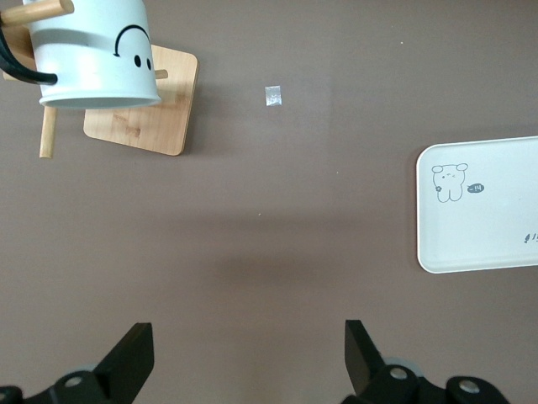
How much more must the gripper move forward for its fingers to be level with the small pale scrap seen at (273, 97), in inches? Digits only.
Answer:
14.7
Up or down, in the image from the gripper's camera, to point the fingers at the small pale scrap seen at (273, 97)?
Answer:
up
The small pale scrap seen at (273, 97) is on the left or the right of the end effector?
Answer:
right
